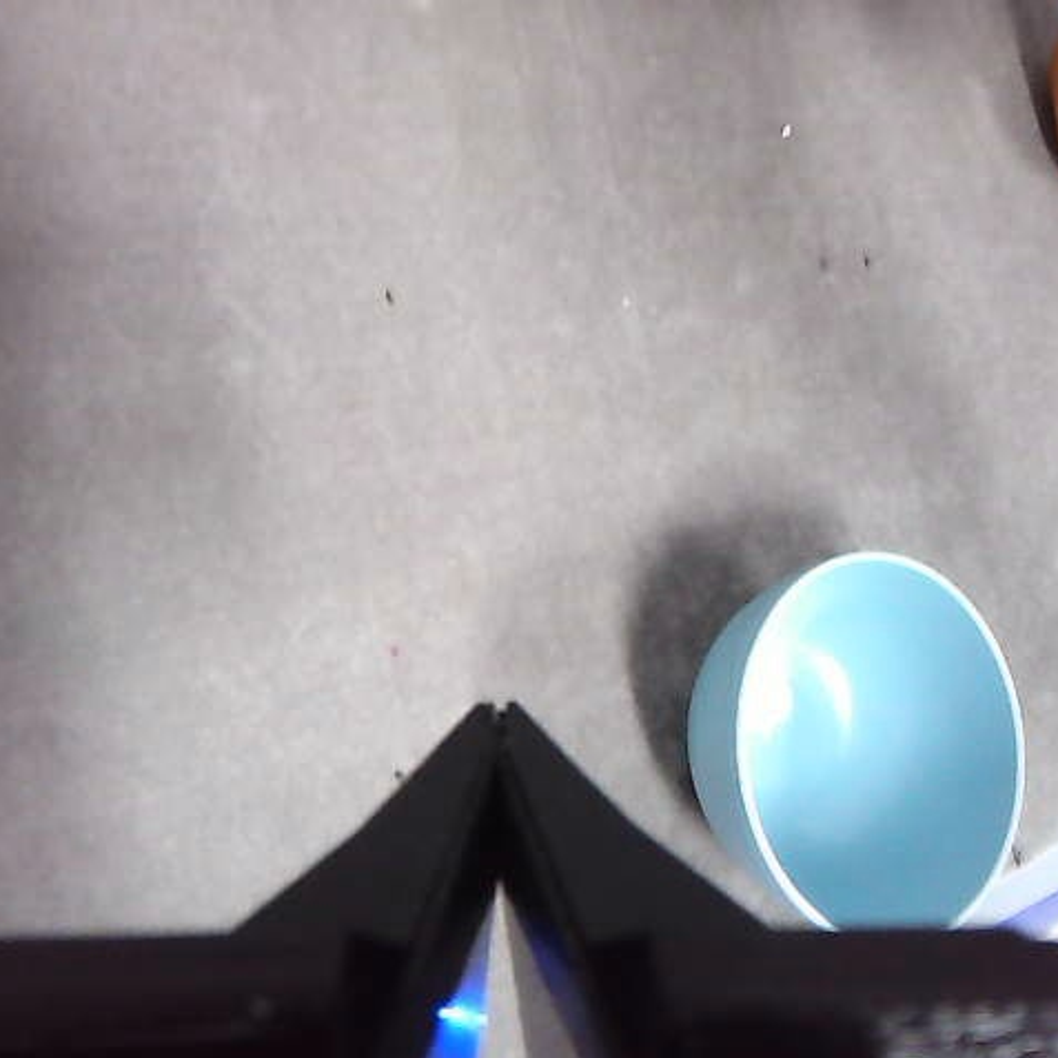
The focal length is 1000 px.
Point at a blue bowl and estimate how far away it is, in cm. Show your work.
Location: (857, 715)
Endpoints: (688, 739), (1021, 739)
Size in pixels = 1021 - 688 = 333 px
Real size ≈ 11.3 cm
Distance from the camera = focal length * real size / size in pixels = 1000 * 11.3 / 333 = 33.9 cm
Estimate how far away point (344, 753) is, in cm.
29.3
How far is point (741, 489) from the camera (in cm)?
37.3
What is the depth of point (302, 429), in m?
0.302
